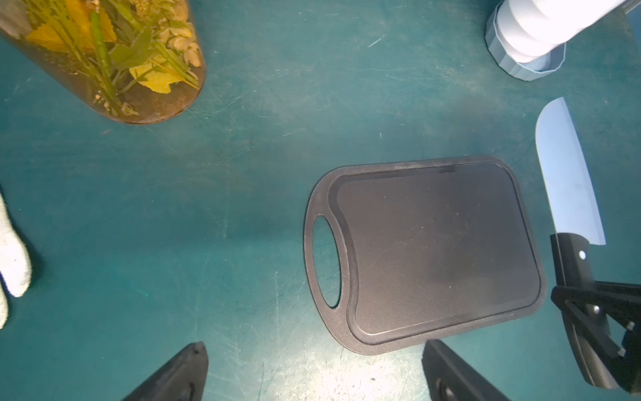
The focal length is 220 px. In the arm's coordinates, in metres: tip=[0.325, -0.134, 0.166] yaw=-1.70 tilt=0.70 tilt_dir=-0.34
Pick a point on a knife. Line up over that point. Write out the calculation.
Knife: at (566, 176)
Going straight down, the gripper lands at: (292, 293)
Offset right in the picture ≈ 0.255 m
Offset up in the picture ≈ 0.106 m
Picture right, in the arm's axes = (cos(yaw), sin(yaw)) = (cos(-1.70), sin(-1.70)) = (-0.129, -0.992)
Picture up, in the arm's axes = (-sin(yaw), cos(yaw)) = (0.992, -0.129)
Move = offset right × picture right + offset up × picture up = 0.255 × (-0.129, -0.992) + 0.106 × (0.992, -0.129) = (0.072, -0.267) m
New position = tip + move = (0.325, -0.134) + (0.072, -0.267) = (0.397, -0.401) m
Distance to move = √(0.072² + (-0.267)²) = 0.277 m
Already lined up (within 0.02 m)? 0.277 ≥ 0.02, so no
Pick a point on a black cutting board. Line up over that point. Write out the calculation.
Black cutting board: at (441, 272)
Going straight down, the gripper lands at: (292, 293)
Offset right in the picture ≈ 0.180 m
Offset up in the picture ≈ 0.018 m
Picture right, in the arm's axes = (cos(yaw), sin(yaw)) = (cos(-1.70), sin(-1.70)) = (-0.129, -0.992)
Picture up, in the arm's axes = (-sin(yaw), cos(yaw)) = (0.992, -0.129)
Move = offset right × picture right + offset up × picture up = 0.180 × (-0.129, -0.992) + 0.018 × (0.992, -0.129) = (-0.005, -0.181) m
New position = tip + move = (0.325, -0.134) + (-0.005, -0.181) = (0.320, -0.315) m
Distance to move = √((-0.005)² + (-0.181)²) = 0.181 m
Already lined up (within 0.02 m)? 0.181 ≥ 0.02, so no
